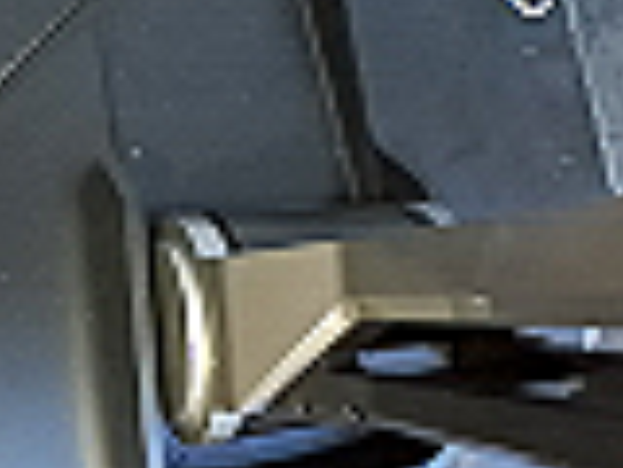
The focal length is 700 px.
Determine whether the surface at (292, 464) is positioned farther from the camera than the surface at (35, 159). Yep.
distance camera the surface at (276, 222)
Use m. Leave out the unit. 0.390
is the surface at (151, 3) behind the surface at (486, 3) depth-wise Nope.
In this image, which is closer: the surface at (494, 191) or the surface at (27, 401)? surface at (27, 401)
distance the surface at (292, 464) and the surface at (151, 3)
Use m. Leave out the unit. 0.340
What is the Euclidean distance between the surface at (35, 159) and the surface at (27, 401) (m)? Leave out the unit. 0.142
